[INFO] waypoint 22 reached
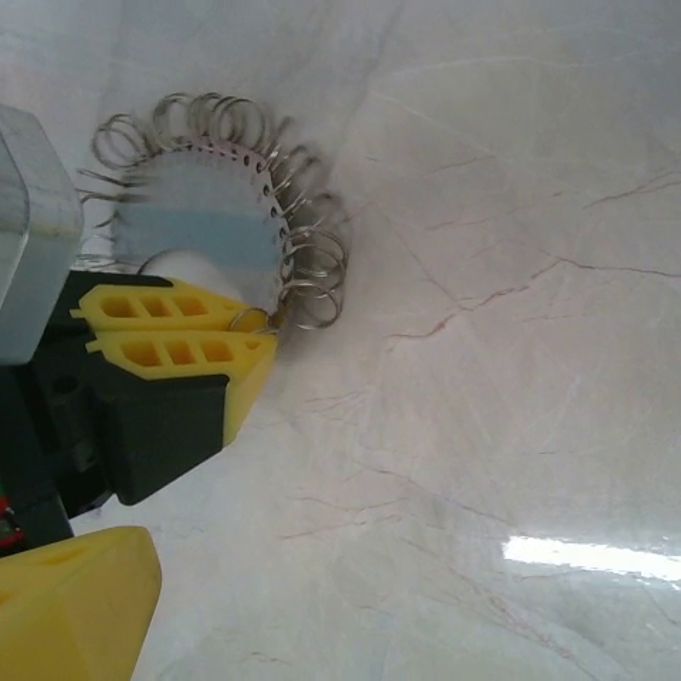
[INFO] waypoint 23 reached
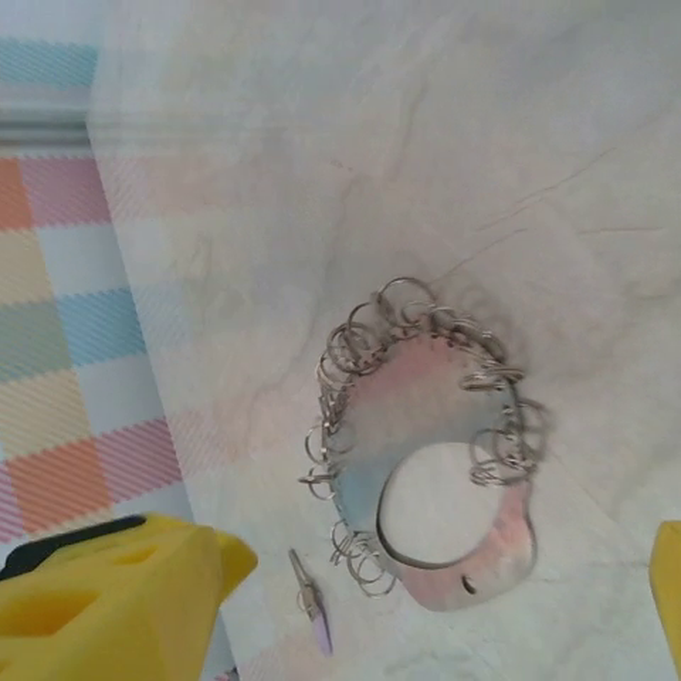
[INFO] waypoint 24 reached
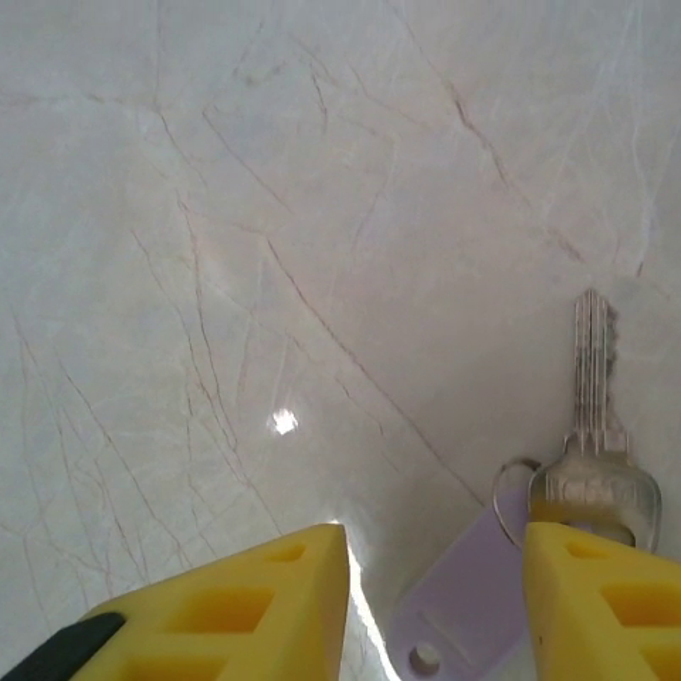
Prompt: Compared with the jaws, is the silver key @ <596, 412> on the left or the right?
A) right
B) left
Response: A) right

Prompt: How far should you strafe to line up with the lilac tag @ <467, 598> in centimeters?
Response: Right: 0.7 cm.

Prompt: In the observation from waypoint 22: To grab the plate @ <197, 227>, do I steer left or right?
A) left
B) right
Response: A) left

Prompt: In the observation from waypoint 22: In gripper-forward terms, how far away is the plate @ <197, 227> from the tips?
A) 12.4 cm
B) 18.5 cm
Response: B) 18.5 cm

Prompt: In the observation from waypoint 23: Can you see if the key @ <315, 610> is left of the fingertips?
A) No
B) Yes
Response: B) Yes

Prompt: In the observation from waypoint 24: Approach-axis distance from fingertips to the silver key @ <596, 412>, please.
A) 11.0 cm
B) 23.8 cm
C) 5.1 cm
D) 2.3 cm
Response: D) 2.3 cm

